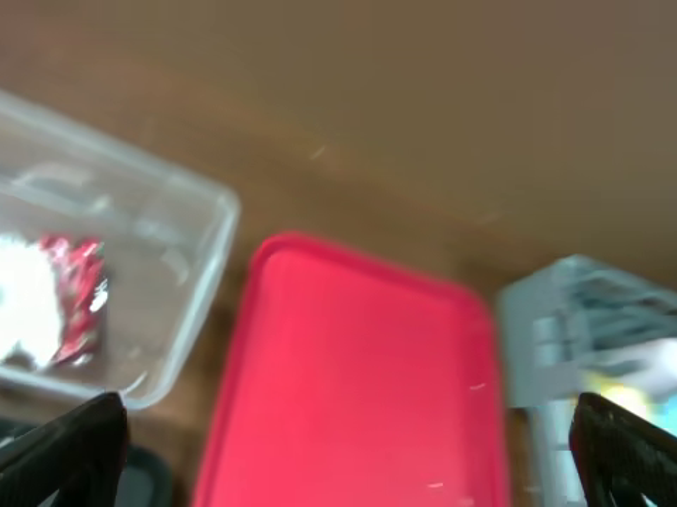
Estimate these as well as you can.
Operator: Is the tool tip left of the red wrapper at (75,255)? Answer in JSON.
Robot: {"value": false}
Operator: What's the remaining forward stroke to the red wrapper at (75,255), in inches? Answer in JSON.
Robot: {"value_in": 10.5}
